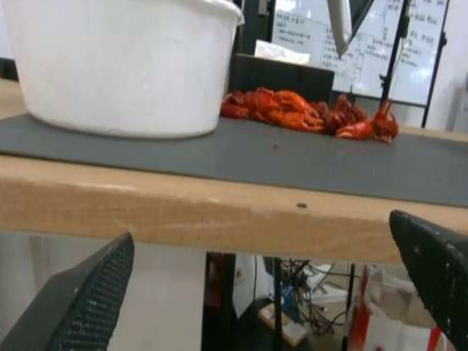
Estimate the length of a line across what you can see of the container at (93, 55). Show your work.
True size ≈ 18.2 cm
Endpoints: (14, 55), (229, 55)
Apparent size = 229 − 14 = 215 px
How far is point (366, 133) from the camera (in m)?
0.441
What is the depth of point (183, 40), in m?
0.242
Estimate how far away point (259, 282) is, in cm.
125.8
